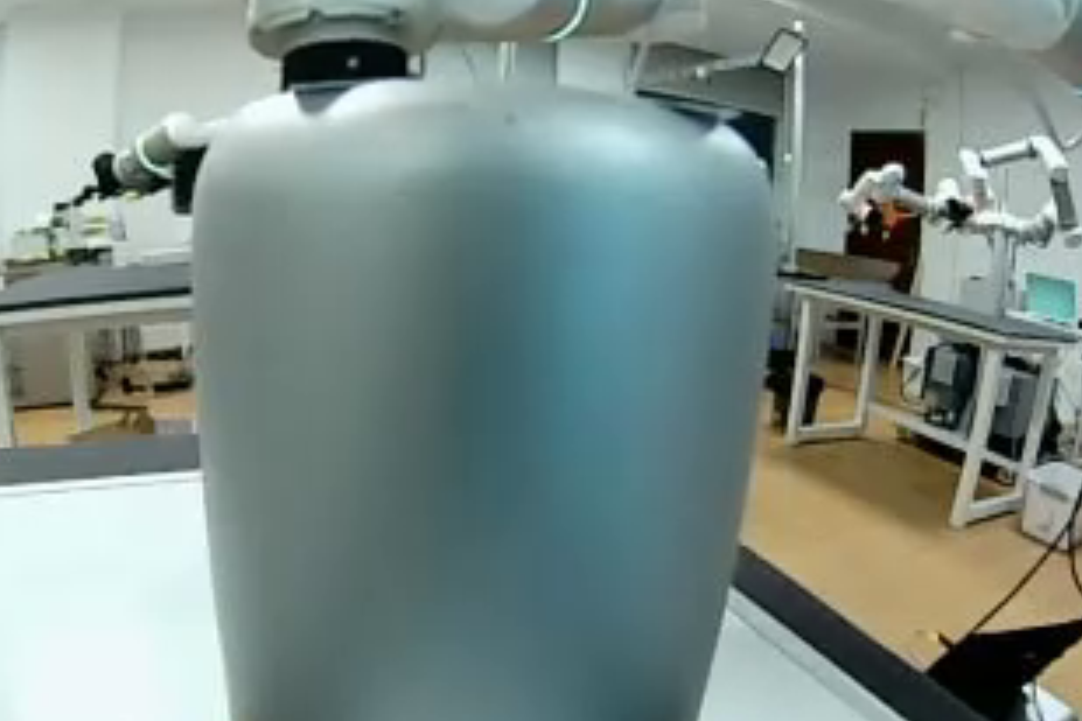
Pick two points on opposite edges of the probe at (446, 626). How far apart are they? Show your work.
Actual span ≈ 5.3 cm
Edge pixels: (218, 626), (719, 626)
Apparent span = 719 − 218 = 501 px
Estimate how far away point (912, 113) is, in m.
4.818
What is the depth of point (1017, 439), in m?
2.741
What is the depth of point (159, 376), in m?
4.002
